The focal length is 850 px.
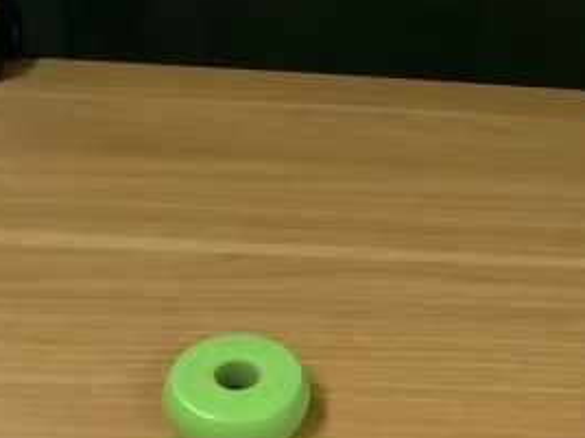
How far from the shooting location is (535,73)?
69.0cm

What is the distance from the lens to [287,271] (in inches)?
15.99

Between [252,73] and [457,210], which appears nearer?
[457,210]

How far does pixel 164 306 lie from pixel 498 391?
0.15 meters

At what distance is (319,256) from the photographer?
0.42 meters

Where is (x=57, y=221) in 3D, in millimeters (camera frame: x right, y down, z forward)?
(-117, 1, 437)

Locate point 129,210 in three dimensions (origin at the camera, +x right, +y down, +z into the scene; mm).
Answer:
(-84, -4, 449)

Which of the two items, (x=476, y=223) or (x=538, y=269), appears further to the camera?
(x=476, y=223)

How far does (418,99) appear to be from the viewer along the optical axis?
0.59 meters

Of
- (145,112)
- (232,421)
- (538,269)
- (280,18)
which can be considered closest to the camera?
(232,421)

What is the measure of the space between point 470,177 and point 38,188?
24.1 cm

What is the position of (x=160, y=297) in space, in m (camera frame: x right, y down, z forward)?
(-0.059, 0.035, 0.387)

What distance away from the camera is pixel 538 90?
1.988ft

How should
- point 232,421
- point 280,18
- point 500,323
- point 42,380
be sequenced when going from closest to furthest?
point 232,421, point 42,380, point 500,323, point 280,18

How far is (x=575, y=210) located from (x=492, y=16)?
262 millimetres

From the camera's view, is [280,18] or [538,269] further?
[280,18]

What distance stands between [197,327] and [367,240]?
0.11 metres

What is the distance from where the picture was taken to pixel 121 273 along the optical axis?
0.40 m

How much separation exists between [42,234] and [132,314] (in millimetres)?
81

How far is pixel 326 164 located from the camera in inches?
19.60

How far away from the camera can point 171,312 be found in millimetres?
377

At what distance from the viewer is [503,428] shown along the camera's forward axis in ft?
1.05

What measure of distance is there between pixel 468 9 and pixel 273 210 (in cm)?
31.1
